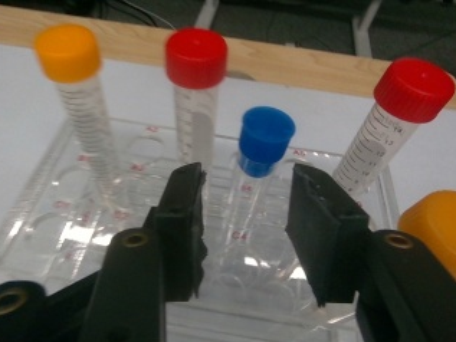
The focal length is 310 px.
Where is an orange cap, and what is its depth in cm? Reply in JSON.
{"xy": [66, 48], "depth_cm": 10.5}
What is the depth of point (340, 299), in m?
0.075
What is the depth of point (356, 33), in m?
1.470
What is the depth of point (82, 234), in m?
0.121
